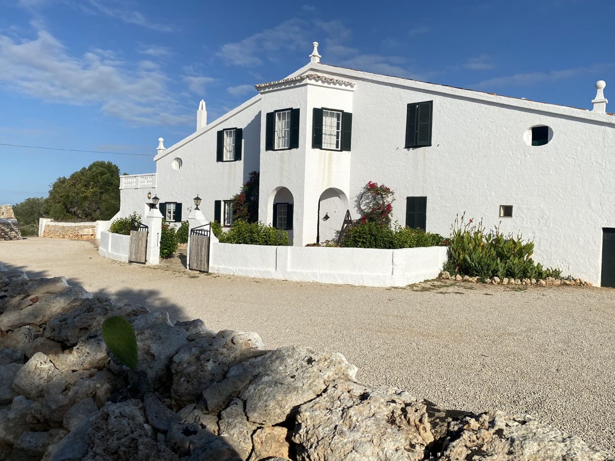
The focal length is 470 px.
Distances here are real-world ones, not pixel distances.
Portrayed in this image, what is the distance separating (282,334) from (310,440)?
4503mm

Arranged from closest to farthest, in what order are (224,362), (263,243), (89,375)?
(224,362)
(89,375)
(263,243)

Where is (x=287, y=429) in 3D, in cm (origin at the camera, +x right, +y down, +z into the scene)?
(-12, 125, 295)

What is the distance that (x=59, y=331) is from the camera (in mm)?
5071

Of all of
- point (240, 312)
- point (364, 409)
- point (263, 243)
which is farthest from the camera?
point (263, 243)

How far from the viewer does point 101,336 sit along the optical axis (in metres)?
4.62

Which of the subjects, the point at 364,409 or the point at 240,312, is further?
the point at 240,312

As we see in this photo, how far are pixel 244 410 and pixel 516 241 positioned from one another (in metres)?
13.2

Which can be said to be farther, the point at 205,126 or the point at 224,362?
the point at 205,126

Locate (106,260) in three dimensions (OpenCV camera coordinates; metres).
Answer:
(-7.59, 1.13, 17.68)

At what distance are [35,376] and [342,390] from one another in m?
2.96

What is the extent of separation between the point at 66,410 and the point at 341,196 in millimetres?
15019

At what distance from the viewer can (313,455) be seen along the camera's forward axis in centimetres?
262

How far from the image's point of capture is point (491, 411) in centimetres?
265

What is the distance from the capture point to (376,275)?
1243 cm

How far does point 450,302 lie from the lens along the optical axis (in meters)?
10.3

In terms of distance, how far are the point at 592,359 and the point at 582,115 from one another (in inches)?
366

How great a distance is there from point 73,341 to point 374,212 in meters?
13.3

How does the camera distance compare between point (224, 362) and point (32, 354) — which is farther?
point (32, 354)

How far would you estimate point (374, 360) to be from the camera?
5.88 m

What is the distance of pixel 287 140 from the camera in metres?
17.5

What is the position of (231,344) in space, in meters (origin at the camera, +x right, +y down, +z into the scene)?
(-0.61, 0.92, 3.75)

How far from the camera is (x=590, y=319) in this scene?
8882 millimetres
